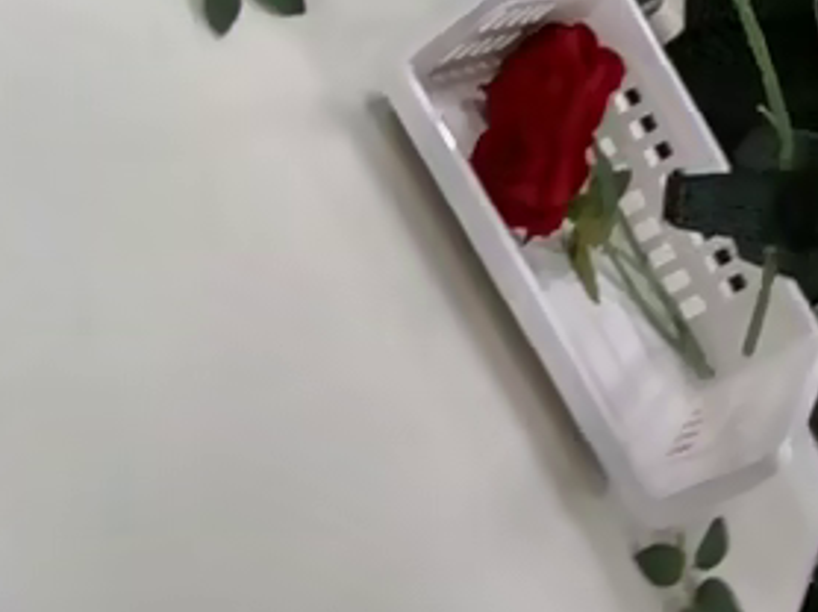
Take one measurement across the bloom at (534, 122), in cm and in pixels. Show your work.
True size ≈ 8.0 cm
Edges: (487, 105), (589, 142)
Size in pixels = √((589 - 487)² + (142 - 105)²) = 109 px
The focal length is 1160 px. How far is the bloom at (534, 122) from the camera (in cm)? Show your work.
Distance from the camera = focal length × true size / size in pixels = 1160 × 8.0 / 109 = 85.1 cm
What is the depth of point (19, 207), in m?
0.48
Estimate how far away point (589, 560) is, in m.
0.72
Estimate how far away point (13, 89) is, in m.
0.51
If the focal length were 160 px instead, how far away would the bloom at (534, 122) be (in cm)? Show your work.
Distance from the camera = focal length × true size / size in pixels = 160 × 8.0 / 109 = 11.7 cm
